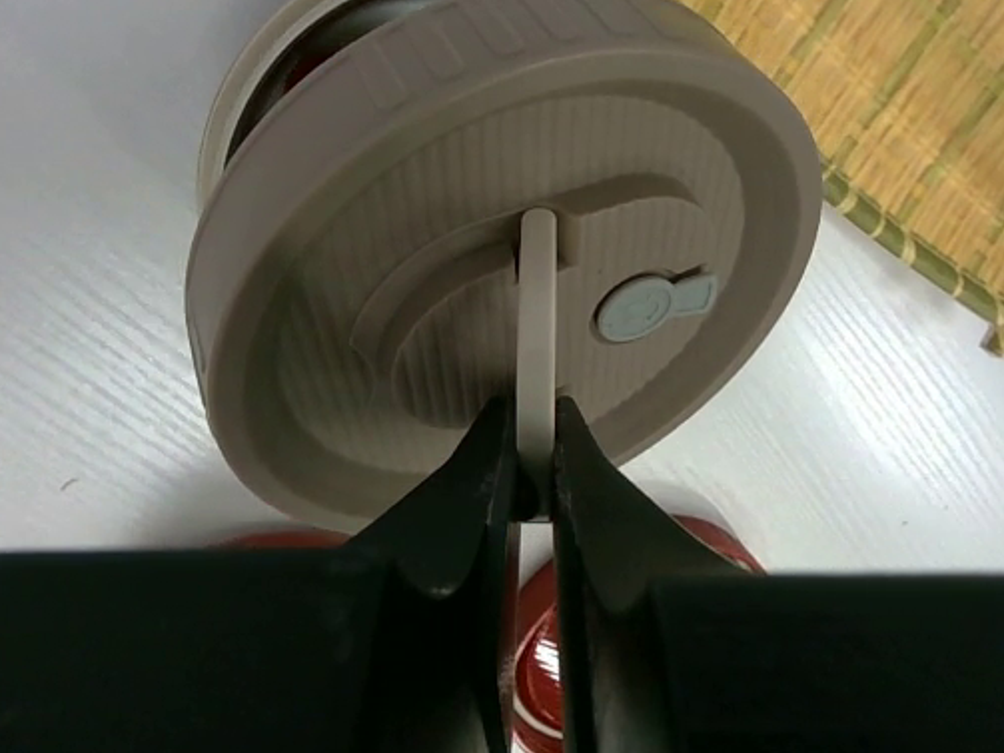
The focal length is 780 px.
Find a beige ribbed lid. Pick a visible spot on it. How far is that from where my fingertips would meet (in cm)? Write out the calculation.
Where the fingertips would meet: at (532, 415), depth ~ 14.9 cm
Beige ribbed lid: at (350, 292), depth ~ 11.9 cm
Ahead = object depth - fingertip depth = 11.9 - 14.9 = -3.0 cm
Right of the fingertips ~ -2.8 cm
Down from the fingertips ~ -2.3 cm
Total distance = sqrt(ahead**2 + right**2 + down**2) = sqrt((-3.0)**2 + (-2.8)**2 + (-2.3)**2) = 4.7 cm
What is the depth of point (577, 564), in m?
0.074
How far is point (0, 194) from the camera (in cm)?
19.6
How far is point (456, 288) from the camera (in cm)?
12.2
